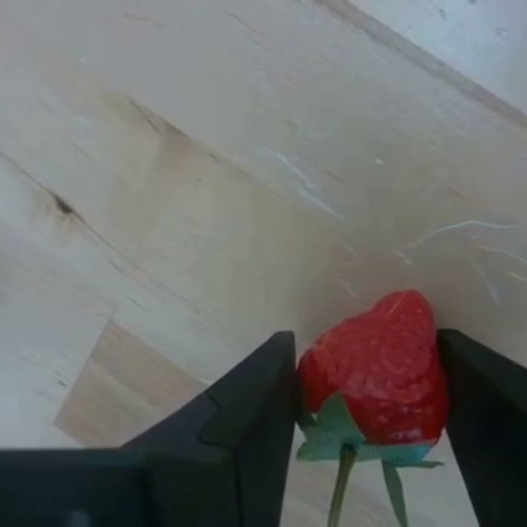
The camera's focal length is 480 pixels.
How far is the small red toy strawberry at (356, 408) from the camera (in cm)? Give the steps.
Physical span ≈ 2.8 cm
Endpoints: (303, 408), (448, 408)
Span in pixels = 448 − 303 = 145 px
Distance from the camera = focal length × physical span / span in pixels = 480 × 2.8 / 145 = 9.3 cm
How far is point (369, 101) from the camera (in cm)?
10.4
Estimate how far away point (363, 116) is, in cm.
10.5
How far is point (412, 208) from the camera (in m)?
0.106
